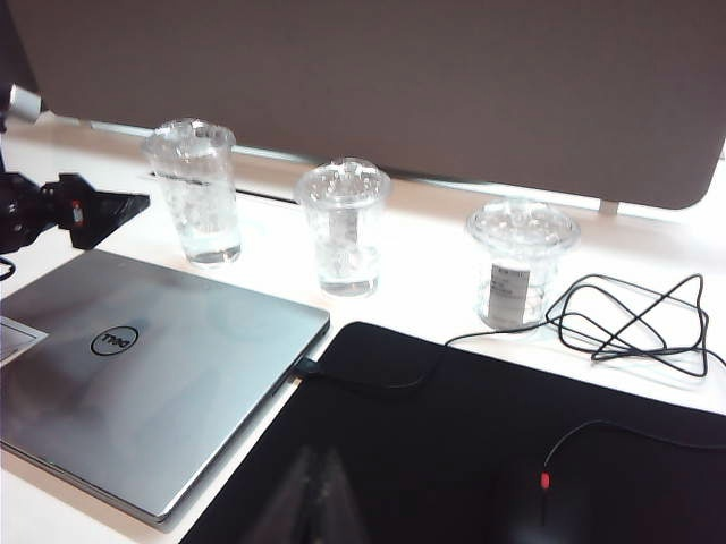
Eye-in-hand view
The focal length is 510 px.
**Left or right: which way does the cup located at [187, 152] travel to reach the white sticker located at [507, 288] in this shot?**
right

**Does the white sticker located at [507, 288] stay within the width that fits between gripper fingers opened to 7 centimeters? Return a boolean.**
True

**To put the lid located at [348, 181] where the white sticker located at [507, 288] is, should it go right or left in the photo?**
right

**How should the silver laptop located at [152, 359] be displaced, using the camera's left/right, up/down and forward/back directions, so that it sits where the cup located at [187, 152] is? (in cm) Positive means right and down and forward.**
(0.3, -19.8, 7.8)

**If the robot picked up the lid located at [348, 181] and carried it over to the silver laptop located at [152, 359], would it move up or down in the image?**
down

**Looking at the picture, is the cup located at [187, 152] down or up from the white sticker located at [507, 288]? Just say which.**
up

